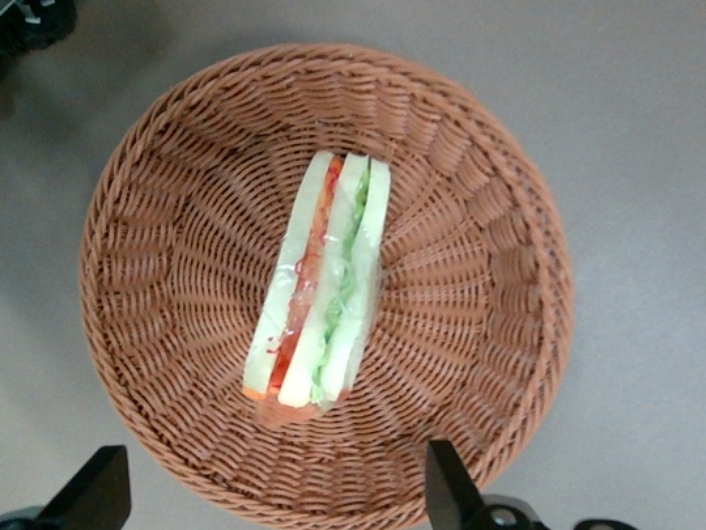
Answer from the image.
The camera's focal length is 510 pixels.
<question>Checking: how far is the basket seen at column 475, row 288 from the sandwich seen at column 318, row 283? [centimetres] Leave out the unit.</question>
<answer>11.6</answer>
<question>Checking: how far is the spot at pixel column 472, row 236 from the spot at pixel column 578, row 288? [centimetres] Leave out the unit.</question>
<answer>7.8</answer>
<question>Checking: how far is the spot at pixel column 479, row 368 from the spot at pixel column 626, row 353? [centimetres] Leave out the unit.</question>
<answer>9.5</answer>
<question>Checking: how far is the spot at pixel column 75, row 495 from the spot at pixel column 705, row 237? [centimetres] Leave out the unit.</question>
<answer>34.3</answer>
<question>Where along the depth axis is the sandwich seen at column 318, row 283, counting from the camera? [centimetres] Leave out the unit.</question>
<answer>24.9</answer>
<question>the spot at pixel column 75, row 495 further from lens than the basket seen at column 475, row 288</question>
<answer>no</answer>
